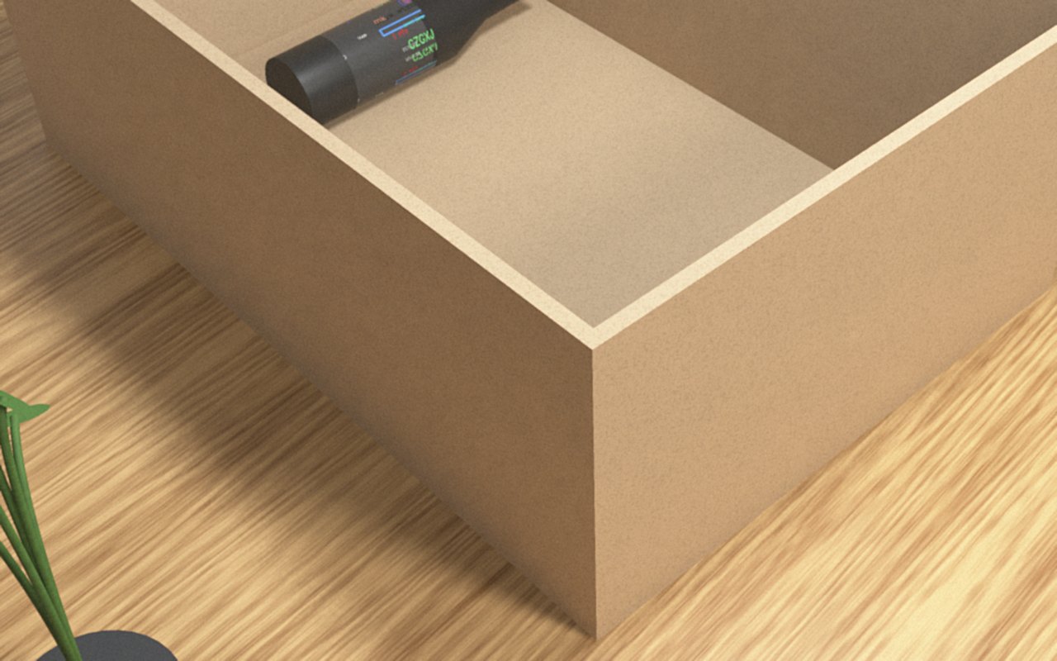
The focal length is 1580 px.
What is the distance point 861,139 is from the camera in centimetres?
107.7

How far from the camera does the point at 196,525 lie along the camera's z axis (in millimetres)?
911

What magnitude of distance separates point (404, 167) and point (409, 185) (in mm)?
21

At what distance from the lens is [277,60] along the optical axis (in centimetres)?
113.7

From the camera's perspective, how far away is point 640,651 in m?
0.838

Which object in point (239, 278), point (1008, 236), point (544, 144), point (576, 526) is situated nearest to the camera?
point (576, 526)

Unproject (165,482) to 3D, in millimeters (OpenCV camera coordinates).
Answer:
(-215, 90, 936)

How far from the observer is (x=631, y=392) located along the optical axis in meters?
0.732

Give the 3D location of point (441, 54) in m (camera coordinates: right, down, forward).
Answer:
(-0.066, -0.209, 1.194)

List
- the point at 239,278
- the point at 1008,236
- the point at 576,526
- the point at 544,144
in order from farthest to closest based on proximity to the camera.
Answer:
the point at 544,144 > the point at 239,278 > the point at 1008,236 > the point at 576,526

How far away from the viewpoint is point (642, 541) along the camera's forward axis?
819 mm

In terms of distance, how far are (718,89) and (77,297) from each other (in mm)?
482

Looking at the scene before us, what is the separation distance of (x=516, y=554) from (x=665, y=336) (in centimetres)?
20.0

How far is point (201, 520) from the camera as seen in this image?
0.913 m

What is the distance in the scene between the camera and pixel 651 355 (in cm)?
72.7

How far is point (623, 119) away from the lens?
1.167 meters

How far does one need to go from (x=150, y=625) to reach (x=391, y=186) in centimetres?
28.3

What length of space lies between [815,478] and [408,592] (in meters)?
0.245

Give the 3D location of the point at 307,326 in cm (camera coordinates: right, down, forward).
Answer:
(-13.2, -0.2, 94.6)

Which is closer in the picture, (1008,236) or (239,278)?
(1008,236)

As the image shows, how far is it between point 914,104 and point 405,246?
1.327 ft

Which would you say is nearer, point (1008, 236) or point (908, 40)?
point (1008, 236)
